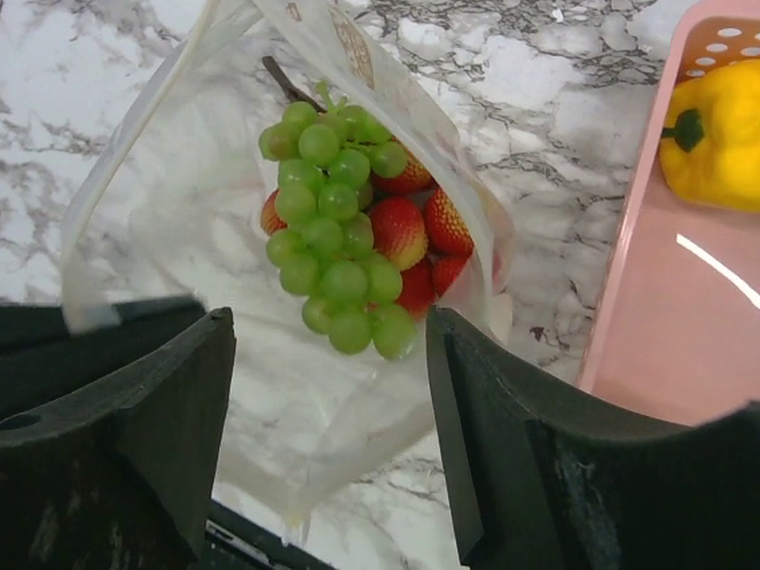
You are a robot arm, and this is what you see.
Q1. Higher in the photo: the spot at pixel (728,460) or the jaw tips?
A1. the jaw tips

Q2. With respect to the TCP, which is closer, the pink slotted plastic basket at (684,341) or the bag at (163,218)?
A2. pink slotted plastic basket

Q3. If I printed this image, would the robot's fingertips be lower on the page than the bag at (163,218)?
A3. yes

